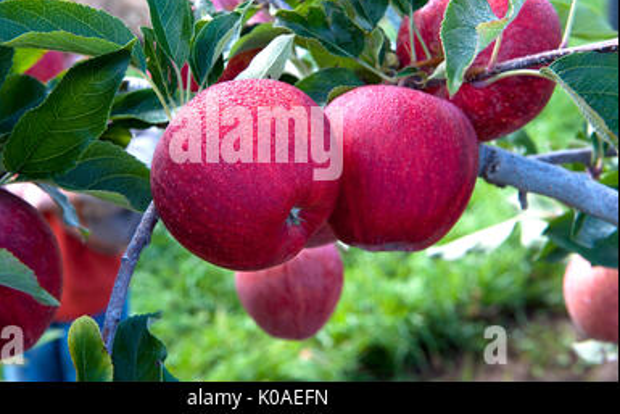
| viewer distance to the green leaf at [44, 26] | 52.9 cm |
| the apple hanging from branch at [293, 293] depth from viewpoint | 79.8 cm |
| depth to the twig at [128, 274] | 50.7 cm |
| the red apple at [242, 176] distance from viewpoint | 49.6 cm |
| the spot at [66, 29] compared to the spot at [398, 55], nearer | The spot at [66, 29] |
| the red apple at [242, 176] to the twig at [128, 274] straight line | 6.4 cm |
| straight-line distance the green leaf at [44, 26] to the spot at [398, 55] | 19.0 cm |
